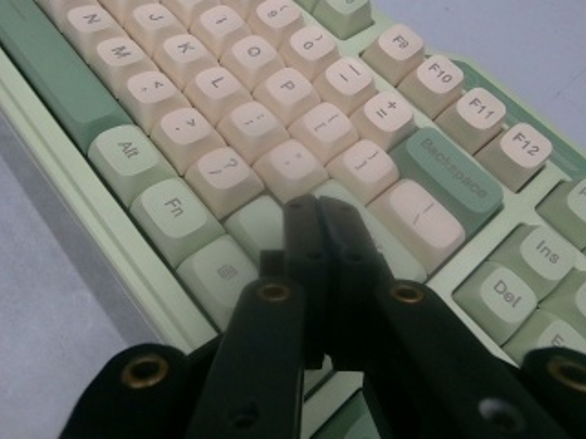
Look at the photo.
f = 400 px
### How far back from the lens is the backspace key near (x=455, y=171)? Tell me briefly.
Somewhere near 126 millimeters.

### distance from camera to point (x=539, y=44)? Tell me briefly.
Around 235 millimeters.

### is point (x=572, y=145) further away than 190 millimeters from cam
No.

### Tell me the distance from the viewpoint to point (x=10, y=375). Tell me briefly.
About 106 millimeters from the camera.

